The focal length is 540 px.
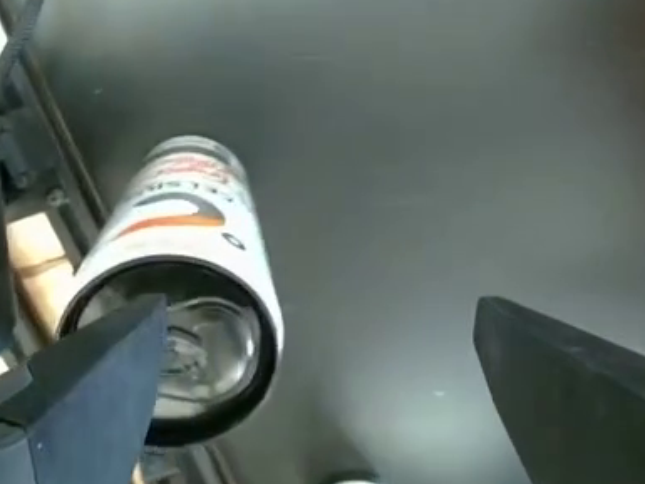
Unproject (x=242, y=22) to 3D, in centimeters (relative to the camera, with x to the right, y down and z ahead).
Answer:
(-3.8, -10.4, 25.1)

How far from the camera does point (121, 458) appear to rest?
0.084 metres

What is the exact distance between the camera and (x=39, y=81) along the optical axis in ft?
0.793

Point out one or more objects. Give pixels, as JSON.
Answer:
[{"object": "silver can", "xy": [178, 295]}]

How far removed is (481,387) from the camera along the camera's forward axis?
35.6cm

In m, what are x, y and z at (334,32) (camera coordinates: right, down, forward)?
(0.005, -0.101, 0.260)

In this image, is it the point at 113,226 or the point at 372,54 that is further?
the point at 372,54

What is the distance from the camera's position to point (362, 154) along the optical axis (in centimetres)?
28.6

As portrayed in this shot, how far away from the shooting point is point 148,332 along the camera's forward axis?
0.305 ft

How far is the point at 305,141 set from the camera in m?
0.278

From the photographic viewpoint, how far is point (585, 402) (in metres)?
0.078

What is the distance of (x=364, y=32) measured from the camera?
0.263 m

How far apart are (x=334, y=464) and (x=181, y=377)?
254 millimetres

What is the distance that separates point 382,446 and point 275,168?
0.653 ft

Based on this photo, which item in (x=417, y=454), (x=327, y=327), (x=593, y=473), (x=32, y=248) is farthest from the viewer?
(x=417, y=454)

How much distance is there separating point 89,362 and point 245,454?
0.300 metres

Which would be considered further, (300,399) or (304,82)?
(300,399)

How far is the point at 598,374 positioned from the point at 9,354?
28.0 cm
